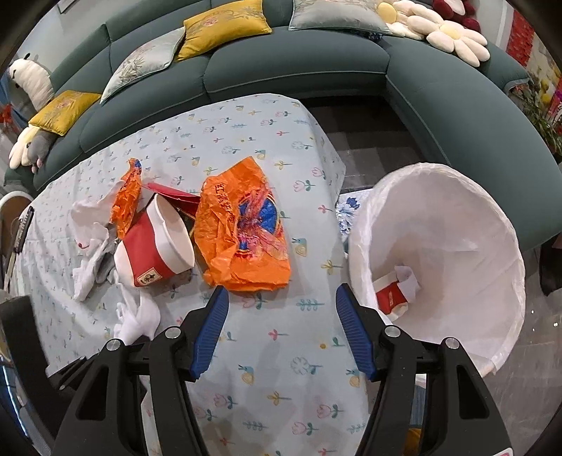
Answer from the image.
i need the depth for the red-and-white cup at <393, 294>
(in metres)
Somewhere near 0.355 metres.
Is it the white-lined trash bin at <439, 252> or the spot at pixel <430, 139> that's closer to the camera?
The white-lined trash bin at <439, 252> is closer to the camera.
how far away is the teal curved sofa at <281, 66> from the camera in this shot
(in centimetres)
The depth is 58.6 centimetres.
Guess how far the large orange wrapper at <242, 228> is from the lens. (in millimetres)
Roughly 222 millimetres.
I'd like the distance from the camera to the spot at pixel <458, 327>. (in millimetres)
238 millimetres.
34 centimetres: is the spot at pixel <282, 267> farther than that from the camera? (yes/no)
No.
